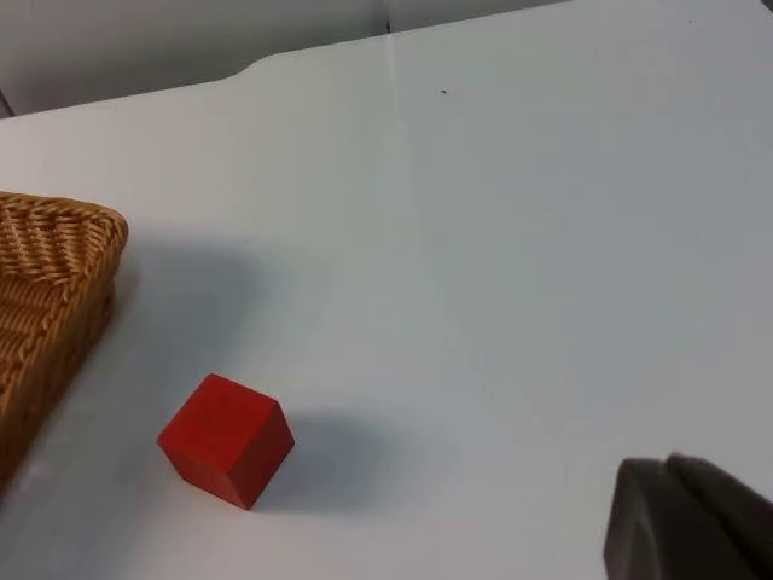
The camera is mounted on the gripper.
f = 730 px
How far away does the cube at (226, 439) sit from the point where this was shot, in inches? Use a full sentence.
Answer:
The depth of the cube at (226, 439) is 15.5in.
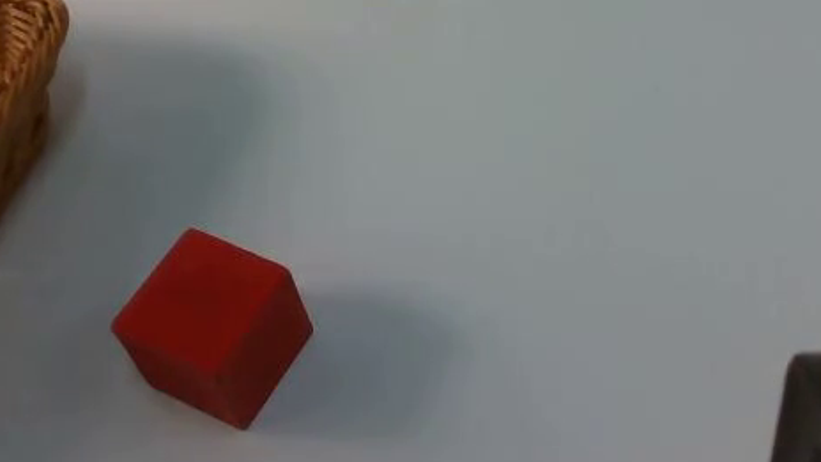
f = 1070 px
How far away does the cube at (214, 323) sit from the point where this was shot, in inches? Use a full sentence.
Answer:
The depth of the cube at (214, 323) is 15.5in.
